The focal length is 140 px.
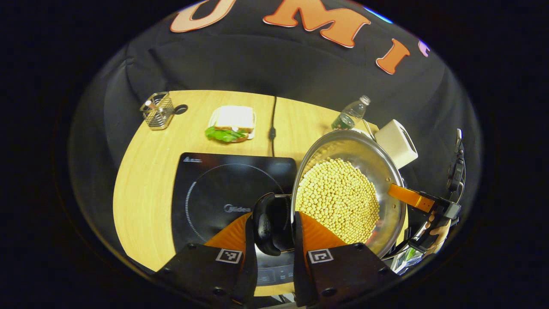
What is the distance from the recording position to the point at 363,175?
0.787 ft

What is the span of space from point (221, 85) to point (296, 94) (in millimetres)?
295

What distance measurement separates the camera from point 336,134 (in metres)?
0.200

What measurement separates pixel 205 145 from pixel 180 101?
249 millimetres

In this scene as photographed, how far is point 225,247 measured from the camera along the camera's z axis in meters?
0.067

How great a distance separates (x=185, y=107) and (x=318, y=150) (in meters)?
0.444

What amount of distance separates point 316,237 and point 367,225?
7.81 inches

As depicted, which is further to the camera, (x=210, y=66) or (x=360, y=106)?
(x=210, y=66)

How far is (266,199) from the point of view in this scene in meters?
0.126

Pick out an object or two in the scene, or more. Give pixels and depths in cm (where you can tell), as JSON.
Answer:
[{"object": "pot", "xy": [388, 171], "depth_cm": 21.5}, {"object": "black cable", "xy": [272, 128]}, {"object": "black induction cooktop", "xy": [214, 193]}, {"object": "wooden table", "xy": [141, 180]}, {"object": "small wire basket", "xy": [158, 110]}, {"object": "sandwich", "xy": [231, 122], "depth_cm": 32.4}]

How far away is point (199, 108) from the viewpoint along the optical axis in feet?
1.241

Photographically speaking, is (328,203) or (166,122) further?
(166,122)

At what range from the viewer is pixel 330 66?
13.91 inches

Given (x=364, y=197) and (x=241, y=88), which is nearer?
(x=364, y=197)

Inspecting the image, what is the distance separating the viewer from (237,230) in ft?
0.305

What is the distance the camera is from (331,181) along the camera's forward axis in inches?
8.27

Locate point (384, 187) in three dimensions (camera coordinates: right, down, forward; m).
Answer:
(0.235, 0.076, 0.222)

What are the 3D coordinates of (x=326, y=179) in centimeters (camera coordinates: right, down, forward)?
(8.2, 4.2, 20.8)
